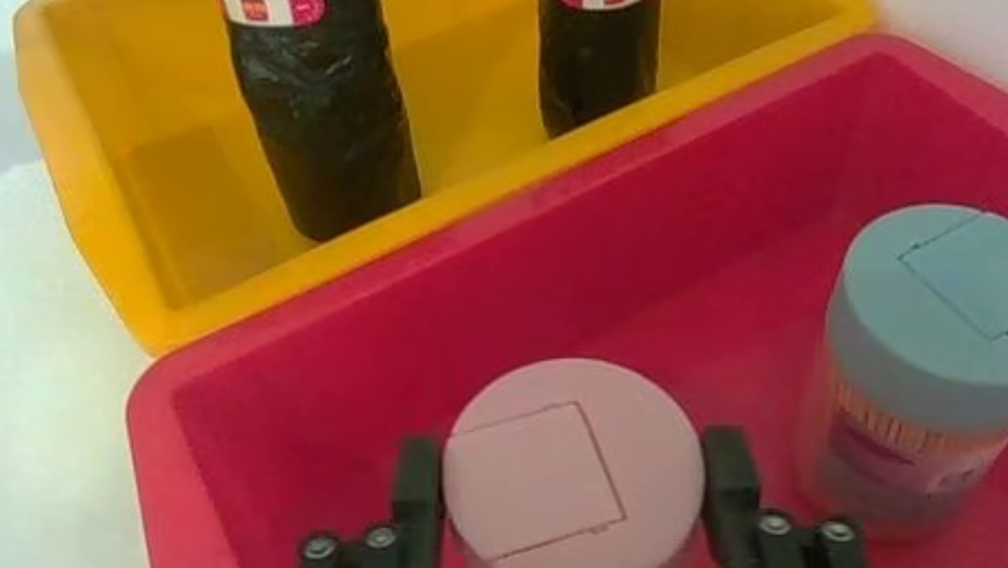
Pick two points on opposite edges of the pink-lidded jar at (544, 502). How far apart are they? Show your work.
True size ≈ 4.7 cm
Edges: (447, 507), (700, 496)
Size in the image = √((700 − 447)² + (507 − 496)²) = 253 px
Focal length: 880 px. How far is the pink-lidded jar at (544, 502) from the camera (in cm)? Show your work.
Distance from the camera = focal length × true size / size in the image = 880 × 4.7 / 253 = 16.3 cm
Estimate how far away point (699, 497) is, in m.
0.161
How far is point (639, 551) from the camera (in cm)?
15.6
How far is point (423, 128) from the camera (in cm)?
34.5
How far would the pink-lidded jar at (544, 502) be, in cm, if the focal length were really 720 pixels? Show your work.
Distance from the camera = focal length × true size / size in the image = 720 × 4.7 / 253 = 13.4 cm
